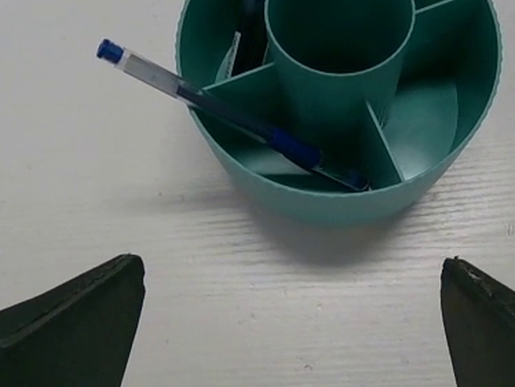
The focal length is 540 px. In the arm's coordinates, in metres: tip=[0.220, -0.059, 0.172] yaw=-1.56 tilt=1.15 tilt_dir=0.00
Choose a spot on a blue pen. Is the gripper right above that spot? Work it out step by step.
Blue pen: at (309, 157)
Spot straight below the gripper: (297, 313)
Gap right in the picture ≈ 0.007 m
Gap up in the picture ≈ 0.071 m
Picture right, in the arm's axes = (cos(yaw), sin(yaw)) = (cos(-1.56), sin(-1.56)) = (0.011, -1.000)
Picture up, in the arm's axes = (-sin(yaw), cos(yaw)) = (1.000, 0.011)
Move = gap right × picture right + gap up × picture up = 0.007 × (0.011, -1.000) + 0.071 × (1.000, 0.011) = (0.071, -0.006) m
New position = tip + move = (0.220, -0.059) + (0.071, -0.006) = (0.291, -0.065) m
Length of the move = √(0.071² + (-0.006)²) = 0.071 m
Lined up (within 0.02 m)? 0.071 ≥ 0.02, so no
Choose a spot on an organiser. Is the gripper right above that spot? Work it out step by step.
Organiser: at (382, 70)
Spot straight below the gripper: (297, 313)
Gap right in the picture ≈ 0.035 m
Gap up in the picture ≈ 0.088 m
Picture right, in the arm's axes = (cos(yaw), sin(yaw)) = (cos(-1.56), sin(-1.56)) = (0.011, -1.000)
Picture up, in the arm's axes = (-sin(yaw), cos(yaw)) = (1.000, 0.011)
Move = gap right × picture right + gap up × picture up = 0.035 × (0.011, -1.000) + 0.088 × (1.000, 0.011) = (0.088, -0.034) m
New position = tip + move = (0.220, -0.059) + (0.088, -0.034) = (0.308, -0.093) m
Length of the move = √(0.088² + (-0.034)²) = 0.094 m
Lined up (within 0.02 m)? 0.094 ≥ 0.02, so no
